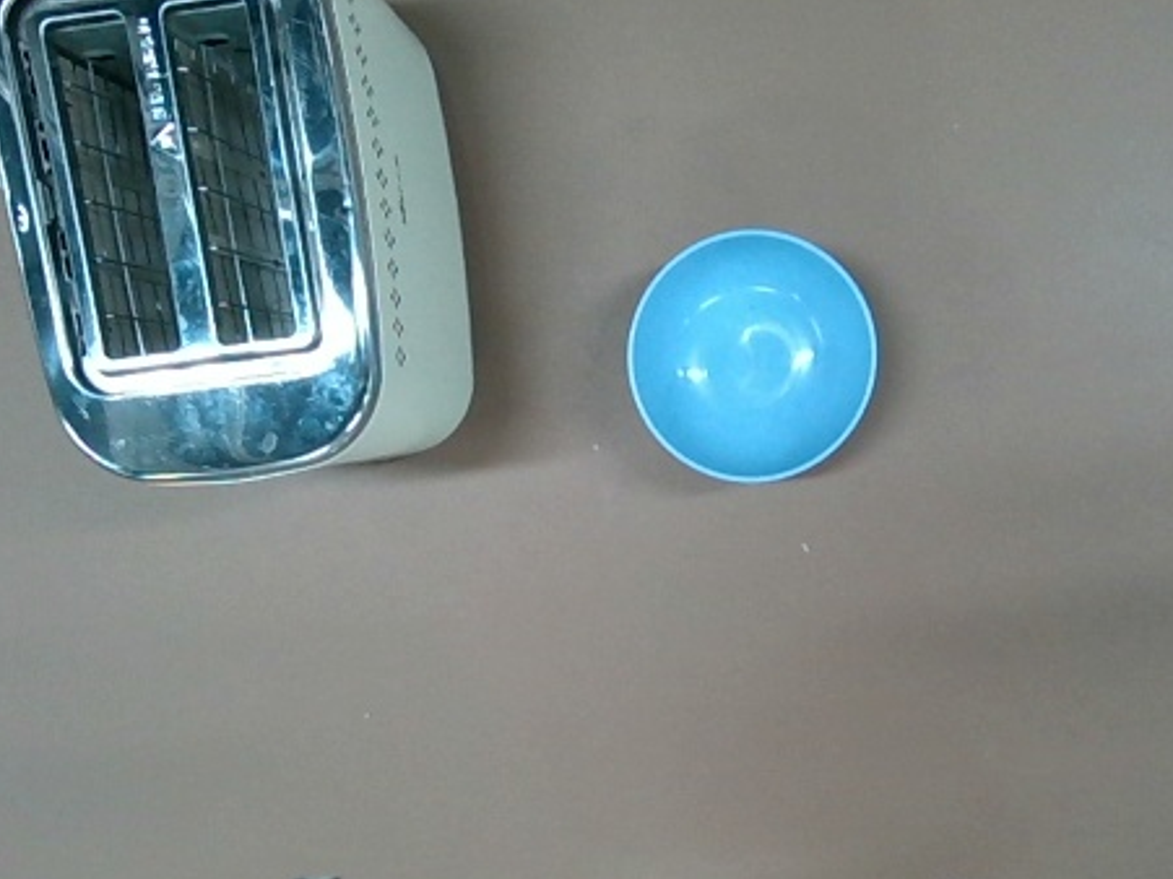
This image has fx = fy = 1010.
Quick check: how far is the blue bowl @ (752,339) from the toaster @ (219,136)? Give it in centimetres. ~28.9 cm
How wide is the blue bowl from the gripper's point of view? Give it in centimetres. ~13.9 cm
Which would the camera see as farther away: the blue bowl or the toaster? the blue bowl
